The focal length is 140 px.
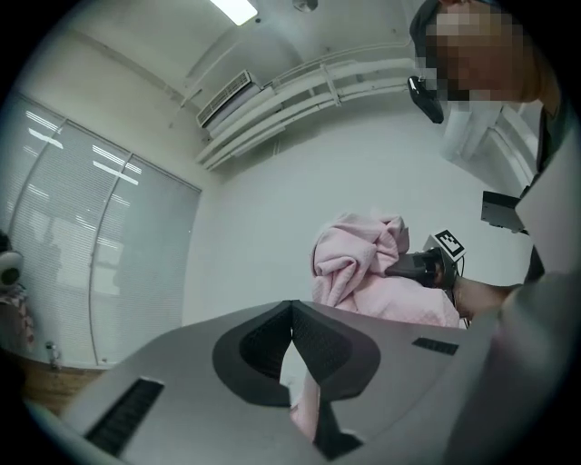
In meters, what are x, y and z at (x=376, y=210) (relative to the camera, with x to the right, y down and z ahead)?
(0.593, -0.161, 0.834)

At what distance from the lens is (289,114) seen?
3.794ft

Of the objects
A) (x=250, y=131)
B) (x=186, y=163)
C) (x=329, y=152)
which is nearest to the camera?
(x=329, y=152)

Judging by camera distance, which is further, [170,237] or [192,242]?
[192,242]

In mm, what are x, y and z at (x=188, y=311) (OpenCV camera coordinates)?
(-1256, 976, 1335)

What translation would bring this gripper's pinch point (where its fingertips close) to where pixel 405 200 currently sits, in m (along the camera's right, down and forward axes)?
(0.776, -0.281, 0.637)

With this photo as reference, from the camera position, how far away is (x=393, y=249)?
171 mm

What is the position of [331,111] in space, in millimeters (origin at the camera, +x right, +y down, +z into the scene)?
(537, -1553, 1343)

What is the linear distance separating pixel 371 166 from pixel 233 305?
1754 millimetres

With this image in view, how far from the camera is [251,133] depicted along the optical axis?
1.364 m

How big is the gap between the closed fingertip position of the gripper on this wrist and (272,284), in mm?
1036

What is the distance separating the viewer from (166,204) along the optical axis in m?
1.350

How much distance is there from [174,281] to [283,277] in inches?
55.03

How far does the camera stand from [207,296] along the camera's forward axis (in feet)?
4.792

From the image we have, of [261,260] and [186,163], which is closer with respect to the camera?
[261,260]

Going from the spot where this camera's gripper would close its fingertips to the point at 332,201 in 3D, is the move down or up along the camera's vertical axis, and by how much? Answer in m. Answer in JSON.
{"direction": "up", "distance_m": 0.308}

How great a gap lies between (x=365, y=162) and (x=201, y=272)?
7.207ft

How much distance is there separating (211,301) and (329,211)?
1.606 m

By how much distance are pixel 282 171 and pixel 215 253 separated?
1292 mm

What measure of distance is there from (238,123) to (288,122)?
56.8 cm

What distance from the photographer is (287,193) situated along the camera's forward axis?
127.7cm

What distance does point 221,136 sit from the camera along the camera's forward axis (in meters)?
1.387

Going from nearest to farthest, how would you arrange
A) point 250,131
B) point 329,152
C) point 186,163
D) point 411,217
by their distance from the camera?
point 411,217 → point 329,152 → point 250,131 → point 186,163

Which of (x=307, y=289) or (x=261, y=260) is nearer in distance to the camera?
(x=307, y=289)

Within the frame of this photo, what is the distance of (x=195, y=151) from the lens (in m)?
1.702

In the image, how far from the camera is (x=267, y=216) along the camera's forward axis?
132.1 centimetres

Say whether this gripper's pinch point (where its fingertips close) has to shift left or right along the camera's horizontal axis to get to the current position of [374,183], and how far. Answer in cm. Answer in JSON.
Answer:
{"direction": "right", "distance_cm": 62.6}
